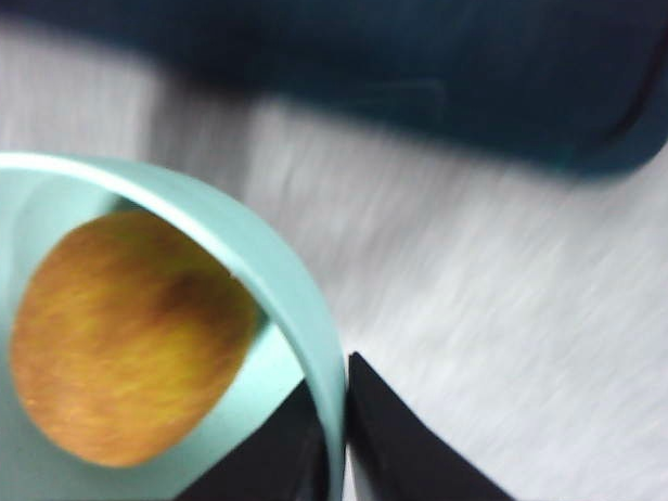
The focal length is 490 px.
Input: whats closer to the camera the surface at column 660, row 484 or the surface at column 662, row 120
Output: surface at column 662, row 120
Input: Guess how far the surface at column 329, row 393 is from the lens. Answer in centimetres.
Output: 8.8
Input: How much distance separates the camera from the surface at column 80, row 402 in centimetres?
Output: 11.2
Input: How far away from the viewer does the surface at column 454, row 27 sit in centimetres?
Output: 16.0
Input: how much deeper in the frame is the surface at column 26, row 140 than the surface at column 11, row 322
Answer in centimetres.
Output: 5.6
